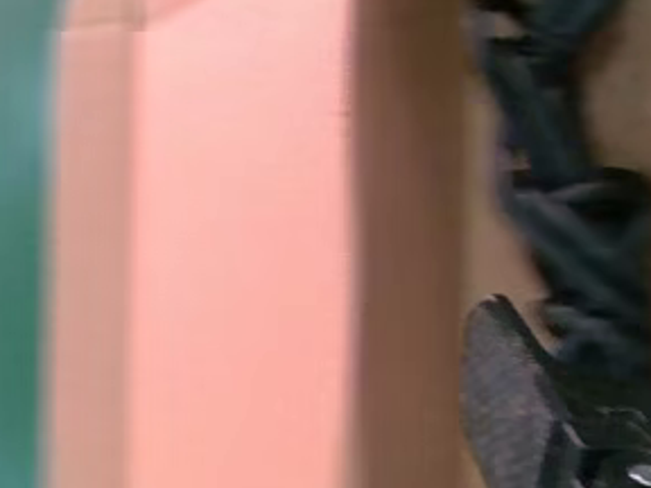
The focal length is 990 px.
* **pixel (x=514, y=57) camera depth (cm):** 31.6
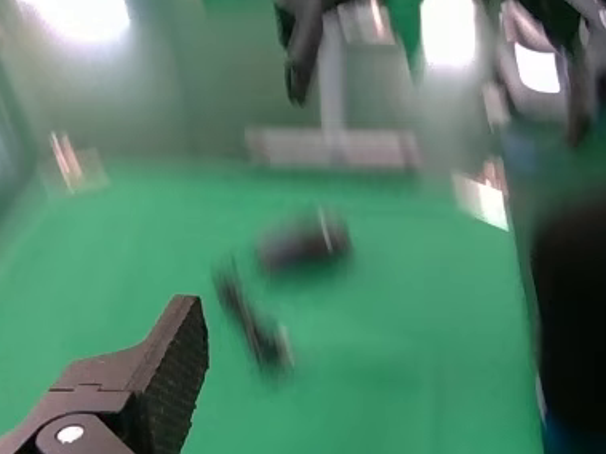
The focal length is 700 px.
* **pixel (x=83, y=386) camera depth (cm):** 12.4
